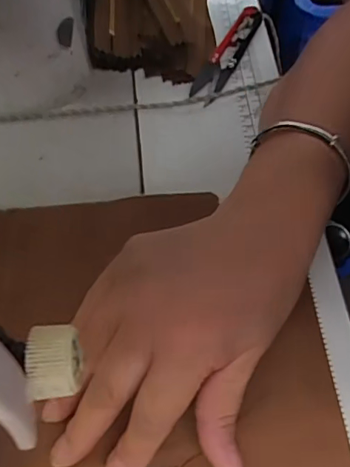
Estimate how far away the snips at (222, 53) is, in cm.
38.1
